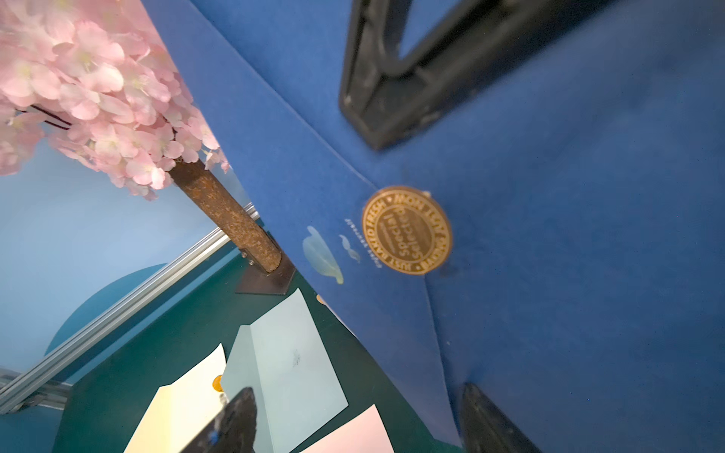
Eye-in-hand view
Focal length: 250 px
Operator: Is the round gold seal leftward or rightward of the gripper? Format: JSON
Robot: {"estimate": "right"}
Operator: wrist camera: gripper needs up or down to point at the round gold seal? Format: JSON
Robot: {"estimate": "up"}
